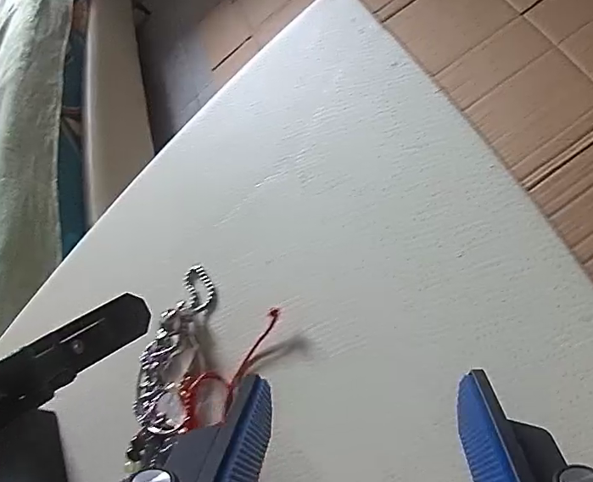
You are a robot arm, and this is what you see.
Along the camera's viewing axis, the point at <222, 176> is 277mm out.
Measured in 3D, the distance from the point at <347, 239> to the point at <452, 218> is 46mm.
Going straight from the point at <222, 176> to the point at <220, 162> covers 10mm.
